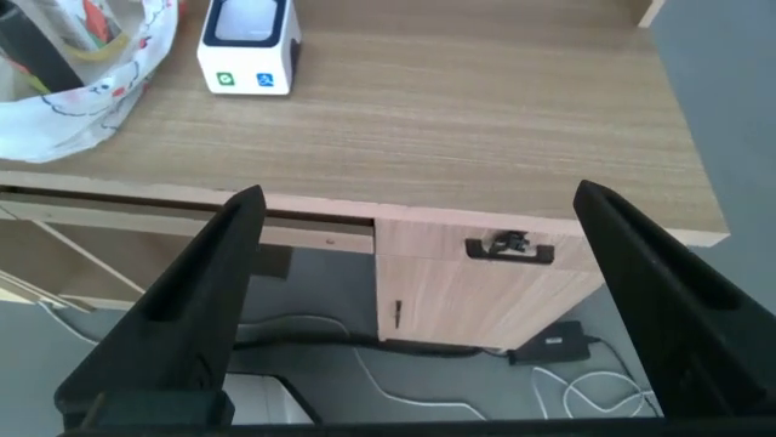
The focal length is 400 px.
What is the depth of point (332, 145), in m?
0.426
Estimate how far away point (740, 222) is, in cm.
127.0
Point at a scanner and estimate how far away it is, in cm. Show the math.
Pixel: (249, 44)
Edge pixels: (198, 47), (298, 47)
Size in pixels = 298 − 198 = 100 px
Real size ≈ 11.2 cm
Distance from the camera = focal length × real size / size in pixels = 400 × 11.2 / 100 = 44.8 cm
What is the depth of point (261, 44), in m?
0.423
